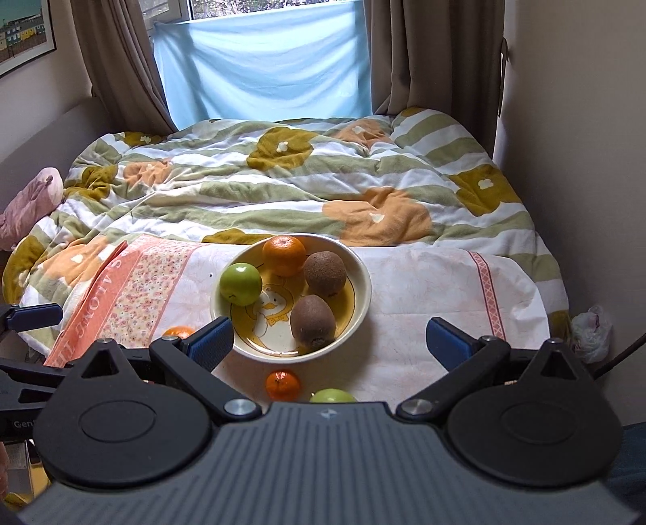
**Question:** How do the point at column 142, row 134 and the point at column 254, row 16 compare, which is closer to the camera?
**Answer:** The point at column 254, row 16

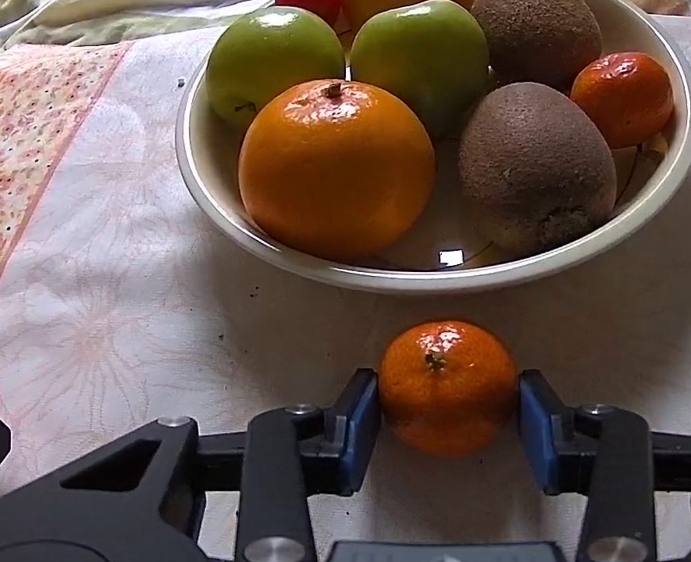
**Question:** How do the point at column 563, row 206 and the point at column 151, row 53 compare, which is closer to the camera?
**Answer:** The point at column 563, row 206

